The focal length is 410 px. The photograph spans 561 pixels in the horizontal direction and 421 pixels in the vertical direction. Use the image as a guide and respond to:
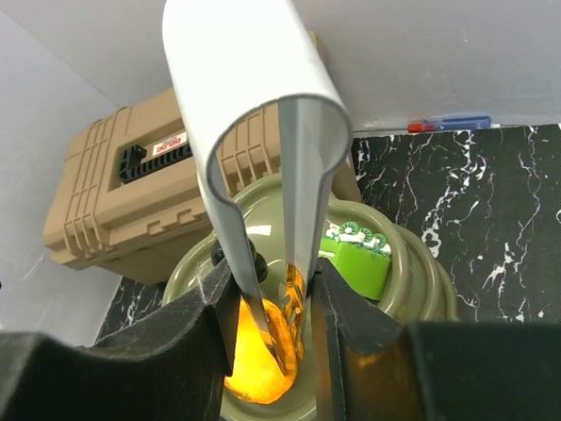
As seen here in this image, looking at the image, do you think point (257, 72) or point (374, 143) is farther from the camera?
point (374, 143)

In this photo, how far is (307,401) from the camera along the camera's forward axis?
10.15 inches

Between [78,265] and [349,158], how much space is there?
42.8 centimetres

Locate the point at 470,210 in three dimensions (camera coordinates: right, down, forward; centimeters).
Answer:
(24.8, -0.1, 52.5)

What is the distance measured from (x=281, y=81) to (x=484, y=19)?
494mm

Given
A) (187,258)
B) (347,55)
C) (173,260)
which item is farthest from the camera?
(173,260)

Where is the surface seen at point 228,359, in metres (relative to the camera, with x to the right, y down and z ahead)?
(-0.016, 0.047, 0.129)

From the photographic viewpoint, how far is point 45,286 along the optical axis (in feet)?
2.376

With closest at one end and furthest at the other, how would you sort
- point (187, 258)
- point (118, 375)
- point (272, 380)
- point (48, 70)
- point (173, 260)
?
1. point (118, 375)
2. point (272, 380)
3. point (187, 258)
4. point (173, 260)
5. point (48, 70)

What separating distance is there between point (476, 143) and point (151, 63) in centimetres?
54.2

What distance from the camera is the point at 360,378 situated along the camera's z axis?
6.3 cm

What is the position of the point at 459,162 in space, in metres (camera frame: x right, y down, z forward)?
(0.251, -0.067, 0.563)

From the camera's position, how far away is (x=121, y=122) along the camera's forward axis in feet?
2.043

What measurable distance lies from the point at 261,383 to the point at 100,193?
40.6 centimetres

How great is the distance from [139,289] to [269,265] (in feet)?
1.672

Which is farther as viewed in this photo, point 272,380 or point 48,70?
point 48,70

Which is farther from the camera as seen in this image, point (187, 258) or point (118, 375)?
point (187, 258)

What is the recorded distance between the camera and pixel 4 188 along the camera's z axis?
0.671 m

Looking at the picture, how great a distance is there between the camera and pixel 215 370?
11.2cm

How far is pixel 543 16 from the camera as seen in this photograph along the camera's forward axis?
437 millimetres

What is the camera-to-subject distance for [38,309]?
0.714m

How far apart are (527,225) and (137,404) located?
53.0cm

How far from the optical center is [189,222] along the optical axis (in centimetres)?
51.2
